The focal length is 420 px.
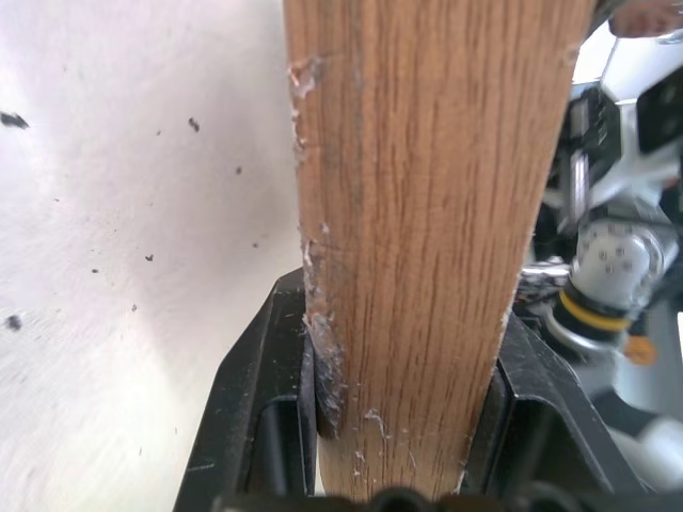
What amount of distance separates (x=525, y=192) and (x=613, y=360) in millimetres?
339

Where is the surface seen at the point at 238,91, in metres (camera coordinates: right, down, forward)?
(-0.036, -0.058, 0.146)

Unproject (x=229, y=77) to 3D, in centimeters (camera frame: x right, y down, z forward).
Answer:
(-3.8, -6.1, 14.2)

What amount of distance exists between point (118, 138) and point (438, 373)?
0.317 ft

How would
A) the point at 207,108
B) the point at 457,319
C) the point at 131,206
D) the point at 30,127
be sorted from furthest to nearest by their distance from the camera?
the point at 207,108 > the point at 131,206 > the point at 30,127 > the point at 457,319

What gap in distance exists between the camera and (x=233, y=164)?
0.476 ft

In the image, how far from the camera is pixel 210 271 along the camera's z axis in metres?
0.14

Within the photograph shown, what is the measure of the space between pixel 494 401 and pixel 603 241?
263 millimetres

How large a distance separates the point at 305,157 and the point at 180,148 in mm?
87

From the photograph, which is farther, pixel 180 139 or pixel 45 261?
pixel 180 139

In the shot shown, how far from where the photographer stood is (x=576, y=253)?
298mm

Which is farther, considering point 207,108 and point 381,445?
point 207,108

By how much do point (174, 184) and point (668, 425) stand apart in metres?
0.35

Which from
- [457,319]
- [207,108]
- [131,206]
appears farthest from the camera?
[207,108]

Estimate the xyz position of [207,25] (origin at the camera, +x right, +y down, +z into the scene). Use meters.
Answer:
(-0.042, -0.074, 0.132)

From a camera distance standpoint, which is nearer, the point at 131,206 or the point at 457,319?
the point at 457,319

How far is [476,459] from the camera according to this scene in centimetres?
6.7

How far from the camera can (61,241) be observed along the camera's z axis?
0.09 metres

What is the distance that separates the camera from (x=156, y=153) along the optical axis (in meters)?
0.12

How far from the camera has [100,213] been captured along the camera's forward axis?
0.10 meters

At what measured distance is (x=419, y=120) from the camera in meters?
0.05

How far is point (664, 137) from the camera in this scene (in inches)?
7.83

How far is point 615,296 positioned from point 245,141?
275mm
